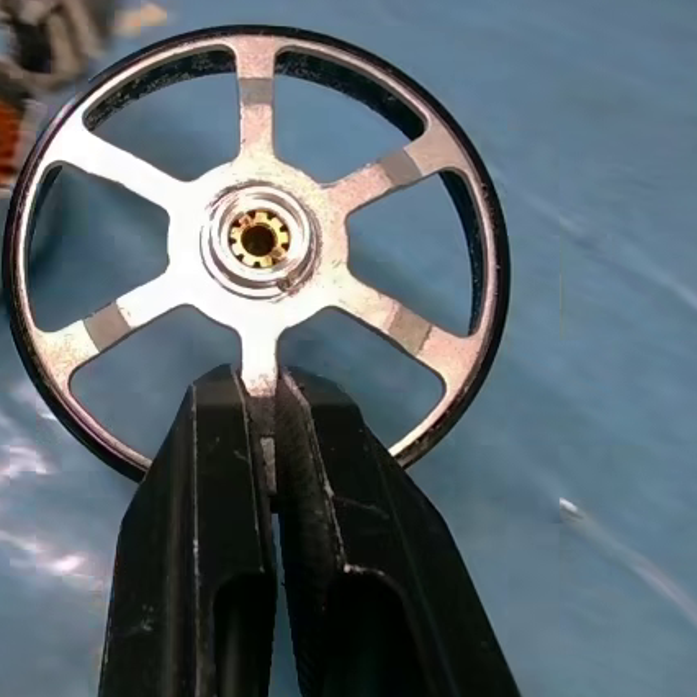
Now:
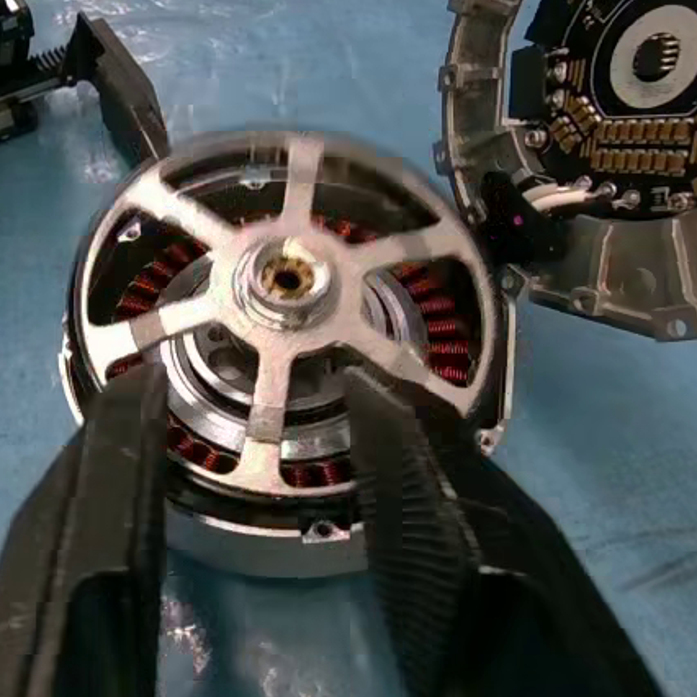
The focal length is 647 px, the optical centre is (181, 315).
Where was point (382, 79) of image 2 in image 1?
hidden
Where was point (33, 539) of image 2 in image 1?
on the gripper
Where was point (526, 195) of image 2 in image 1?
[32, 20]
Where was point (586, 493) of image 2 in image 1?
hidden
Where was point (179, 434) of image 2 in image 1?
out of view
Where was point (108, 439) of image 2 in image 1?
on the gripper
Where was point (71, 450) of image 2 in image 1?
on the gripper
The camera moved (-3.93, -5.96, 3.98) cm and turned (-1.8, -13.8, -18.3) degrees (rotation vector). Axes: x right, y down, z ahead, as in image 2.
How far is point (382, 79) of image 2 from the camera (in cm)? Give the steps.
Same point in image 1: hidden, so can't triangulate
Estimated depth ~ 26.1 cm
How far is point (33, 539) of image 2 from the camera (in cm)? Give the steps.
Same point in image 1: it moves with the camera, so can't triangulate
Estimated depth ~ 6.4 cm
